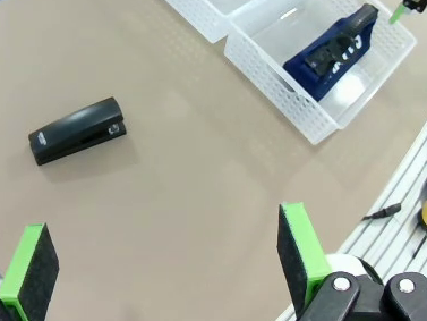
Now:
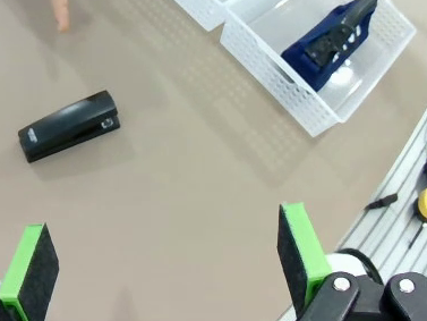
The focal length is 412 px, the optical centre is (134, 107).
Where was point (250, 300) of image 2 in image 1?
[251, 301]
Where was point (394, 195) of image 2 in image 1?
[398, 205]
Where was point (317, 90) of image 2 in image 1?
[318, 99]
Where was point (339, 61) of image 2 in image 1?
[340, 72]
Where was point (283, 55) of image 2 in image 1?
[285, 65]
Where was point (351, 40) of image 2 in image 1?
[351, 50]
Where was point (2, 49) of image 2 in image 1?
[15, 59]
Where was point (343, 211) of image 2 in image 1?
[344, 217]
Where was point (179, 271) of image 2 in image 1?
[181, 272]
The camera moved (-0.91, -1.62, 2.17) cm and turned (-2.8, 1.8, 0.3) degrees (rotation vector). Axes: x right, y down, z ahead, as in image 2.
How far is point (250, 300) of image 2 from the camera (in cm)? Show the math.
Match in image 1: (251, 301)
Lens distortion: too large to triangulate
Depth by eye ≈ 42.3 cm
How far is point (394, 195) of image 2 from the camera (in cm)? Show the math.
Match in image 1: (398, 205)
Lens distortion: too large to triangulate
Depth by eye ≈ 63.0 cm
